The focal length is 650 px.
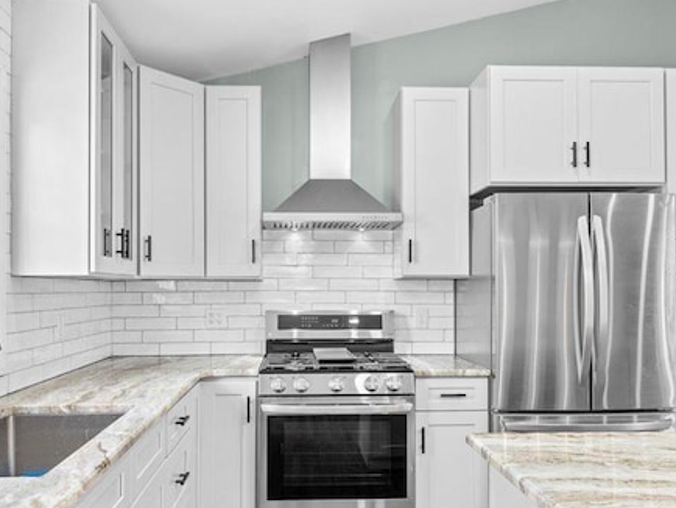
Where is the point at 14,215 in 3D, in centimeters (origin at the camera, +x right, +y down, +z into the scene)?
(-130, -15, 259)

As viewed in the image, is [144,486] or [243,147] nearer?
[144,486]

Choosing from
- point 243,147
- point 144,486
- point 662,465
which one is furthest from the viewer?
point 243,147

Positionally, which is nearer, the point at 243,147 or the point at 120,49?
the point at 120,49

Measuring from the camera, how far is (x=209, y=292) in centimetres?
395

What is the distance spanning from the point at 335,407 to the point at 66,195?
1578 mm

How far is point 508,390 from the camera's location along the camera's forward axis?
3.21 meters

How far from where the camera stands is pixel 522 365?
10.5 ft

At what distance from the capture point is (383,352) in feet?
12.8

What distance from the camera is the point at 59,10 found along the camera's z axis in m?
2.66

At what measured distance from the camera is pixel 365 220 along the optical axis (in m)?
3.57

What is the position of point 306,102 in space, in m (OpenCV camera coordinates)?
(-0.20, -0.93, 4.08)

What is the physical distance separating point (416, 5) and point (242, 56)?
102 centimetres

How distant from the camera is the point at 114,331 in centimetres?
389

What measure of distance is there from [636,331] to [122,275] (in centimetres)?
251

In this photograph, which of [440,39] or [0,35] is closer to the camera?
[0,35]

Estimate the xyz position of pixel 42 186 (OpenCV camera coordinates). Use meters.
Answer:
(-1.19, -0.27, 2.61)

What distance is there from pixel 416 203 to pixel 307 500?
1.69 meters

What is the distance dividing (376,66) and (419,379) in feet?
6.44

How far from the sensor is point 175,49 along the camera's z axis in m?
3.59

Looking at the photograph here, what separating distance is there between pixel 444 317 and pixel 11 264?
2.46 meters

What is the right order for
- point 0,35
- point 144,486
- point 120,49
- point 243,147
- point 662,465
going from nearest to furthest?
point 662,465
point 144,486
point 0,35
point 120,49
point 243,147

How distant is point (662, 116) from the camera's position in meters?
3.46
